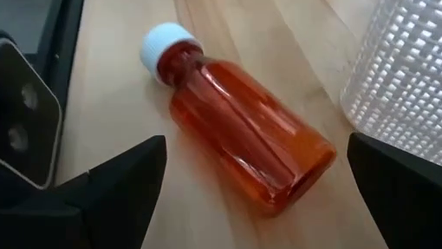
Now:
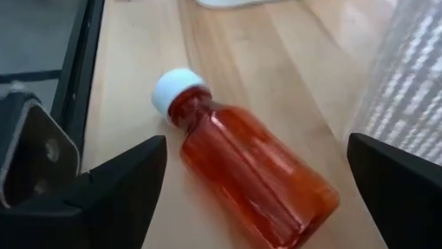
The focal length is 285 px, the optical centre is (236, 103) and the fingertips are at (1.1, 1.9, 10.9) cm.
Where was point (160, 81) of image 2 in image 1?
[148, 36]
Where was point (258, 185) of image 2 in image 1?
[253, 138]
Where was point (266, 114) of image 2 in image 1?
[260, 76]
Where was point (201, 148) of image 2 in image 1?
[192, 103]
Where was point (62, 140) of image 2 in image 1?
[42, 89]
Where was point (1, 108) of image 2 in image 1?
out of view
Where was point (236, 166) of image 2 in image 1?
[228, 119]
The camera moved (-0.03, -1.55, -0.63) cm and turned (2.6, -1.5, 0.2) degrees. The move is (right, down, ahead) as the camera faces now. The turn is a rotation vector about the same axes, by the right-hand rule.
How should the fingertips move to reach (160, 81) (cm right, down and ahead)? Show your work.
In image 1: (148, 36)
Lens distortion: small
Without the rotation = (148, 36) rotated by (-2.6, 1.5, -0.2) degrees = (157, 50)
Parallax in y = 50 − 81 = -31 px
Pixels from centre = 50 − 103 = -53 px
Depth = (focal length × move down − pixels from centre × move ahead) ÷ parallax = (285 × (-1.55) − (-53) × (-0.63)) ÷ (-31) = (-441.75 − 33.39) ÷ (-31) = -475.14 ÷ (-31) = 15.3 cm
Right of the camera = (x − centre x) × depth ÷ focal length = (160 − 236) × 15.3 ÷ 285 = -4.1 cm
Down from the camera = (y − centre y) × depth ÷ focal length = (81 − 103) × 15.3 ÷ 285 = -1.2 cm
From the fingertips = (right, down, depth) − fingertips = (-4.1, -1.2, 15.3) − (1.1, 1.9, 10.9) = (-5.2, -3.1, 4.4) cm
Would closing now pinch that exact spot? no
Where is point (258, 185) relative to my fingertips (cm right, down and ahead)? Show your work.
In image 1: (253, 138)
Lens distortion: small
Without the rotation = (253, 138) rotated by (-2.6, 1.5, -0.2) degrees = (261, 151)
Parallax in y = 151 − 185 = -34 px
Pixels from centre = 151 − 103 = 48 px
Depth = (focal length × move down − pixels from centre × move ahead) ÷ parallax = (285 × (-1.55) − 48 × (-0.63)) ÷ (-34) = (-441.75 − (-30.24)) ÷ (-34) = -411.51 ÷ (-34) = 12.1 cm
Right of the camera = (x − centre x) × depth ÷ focal length = (258 − 236) × 12.1 ÷ 285 = 0.9 cm
Down from the camera = (y − centre y) × depth ÷ focal length = (185 − 103) × 12.1 ÷ 285 = 3.5 cm
From the fingertips = (right, down, depth) − fingertips = (0.9, 3.5, 12.1) − (1.1, 1.9, 10.9) = (-0.2, 1.6, 1.2) cm
Would closing now pinch that exact spot? no
